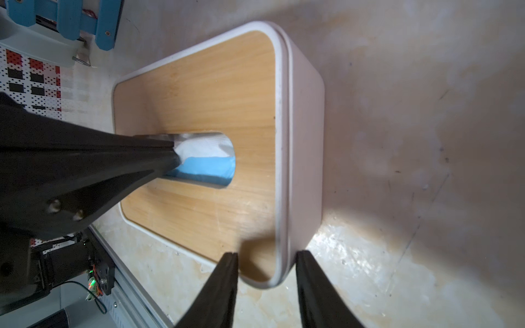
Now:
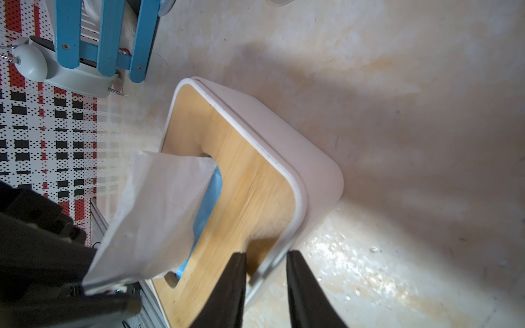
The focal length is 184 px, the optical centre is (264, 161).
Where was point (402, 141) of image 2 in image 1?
[354, 90]
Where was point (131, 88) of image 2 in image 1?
[98, 58]
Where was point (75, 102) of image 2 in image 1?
[33, 75]
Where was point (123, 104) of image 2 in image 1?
[91, 77]
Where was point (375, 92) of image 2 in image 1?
[332, 47]
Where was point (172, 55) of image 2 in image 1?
[143, 20]
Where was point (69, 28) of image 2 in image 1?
out of view
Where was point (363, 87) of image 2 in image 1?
[322, 43]
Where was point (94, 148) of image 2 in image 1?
hidden
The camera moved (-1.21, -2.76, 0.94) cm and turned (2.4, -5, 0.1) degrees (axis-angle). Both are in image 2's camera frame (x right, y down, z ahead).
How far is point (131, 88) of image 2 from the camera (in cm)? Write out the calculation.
Match in image 1: (98, 58)
Lens distortion: small, but non-square pixels can throw off triangulation
Depth ≈ 35.6 cm
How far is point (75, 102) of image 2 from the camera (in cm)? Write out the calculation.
Match in image 1: (33, 75)
Lens distortion: small, but non-square pixels can throw off triangulation
Depth ≈ 54.3 cm
